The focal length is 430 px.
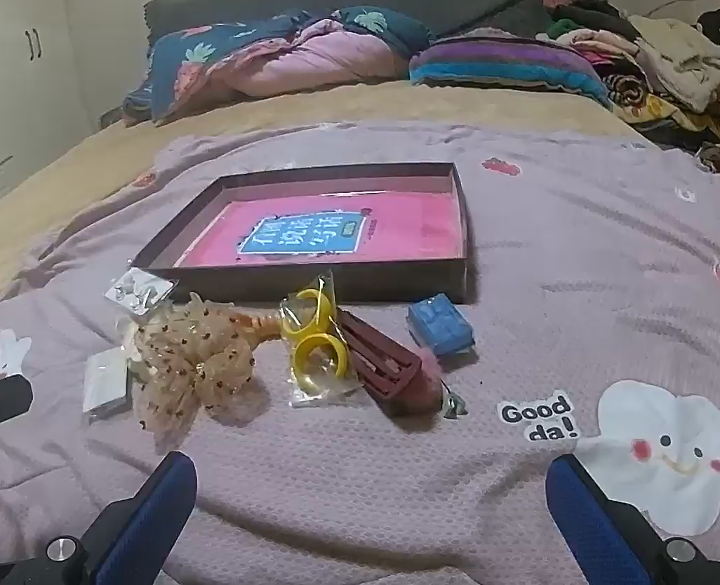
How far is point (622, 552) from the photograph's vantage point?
0.063m

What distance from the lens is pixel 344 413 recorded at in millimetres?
255

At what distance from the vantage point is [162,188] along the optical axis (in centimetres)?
65.4

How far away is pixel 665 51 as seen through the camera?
4.055ft

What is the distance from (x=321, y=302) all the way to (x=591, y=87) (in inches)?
50.78

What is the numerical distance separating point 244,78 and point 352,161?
3.103 ft

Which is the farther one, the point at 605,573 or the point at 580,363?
the point at 580,363

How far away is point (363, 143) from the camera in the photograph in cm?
68.6

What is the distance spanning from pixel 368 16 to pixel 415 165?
109.8cm

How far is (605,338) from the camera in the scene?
0.277 meters

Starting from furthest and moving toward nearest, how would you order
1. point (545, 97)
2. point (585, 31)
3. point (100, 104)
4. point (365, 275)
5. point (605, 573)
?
point (100, 104), point (585, 31), point (545, 97), point (365, 275), point (605, 573)

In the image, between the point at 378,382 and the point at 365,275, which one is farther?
the point at 365,275

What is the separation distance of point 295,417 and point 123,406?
13.5 centimetres

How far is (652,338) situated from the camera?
270mm

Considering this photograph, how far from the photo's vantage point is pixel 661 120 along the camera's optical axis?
1.317 m

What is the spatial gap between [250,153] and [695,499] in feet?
2.458

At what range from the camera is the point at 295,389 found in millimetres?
275

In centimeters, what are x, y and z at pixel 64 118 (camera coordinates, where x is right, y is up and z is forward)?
(-196.1, 122.6, 221.8)

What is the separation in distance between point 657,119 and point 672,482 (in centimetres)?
172.7

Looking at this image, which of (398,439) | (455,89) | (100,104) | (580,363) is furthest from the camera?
(100,104)

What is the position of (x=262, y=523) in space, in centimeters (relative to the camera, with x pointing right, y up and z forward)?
(-5.3, -12.0, 19.9)

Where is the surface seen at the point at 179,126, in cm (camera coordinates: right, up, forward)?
(-56.7, 53.6, 121.0)

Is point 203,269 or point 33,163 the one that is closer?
point 203,269
